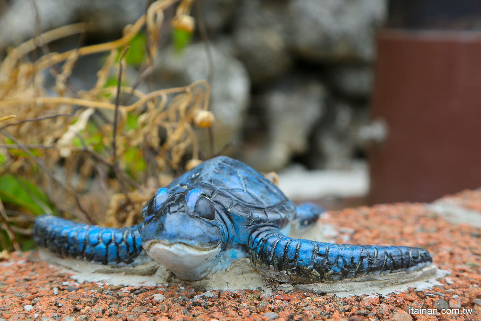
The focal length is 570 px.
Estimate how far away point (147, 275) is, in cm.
26.7
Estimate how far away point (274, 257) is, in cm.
24.1
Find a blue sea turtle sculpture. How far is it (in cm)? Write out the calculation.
Pixel: (226, 231)
Endpoints: (38, 220), (428, 251)
Span in the image = sqrt((428 - 38)^2 + (251 - 220)^2) = 391 px
Actual span ≈ 17.0 cm
Depth = focal length * actual span / span in the image = 570 * 17.0 / 391 = 24.8 cm
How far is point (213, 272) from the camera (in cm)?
25.0
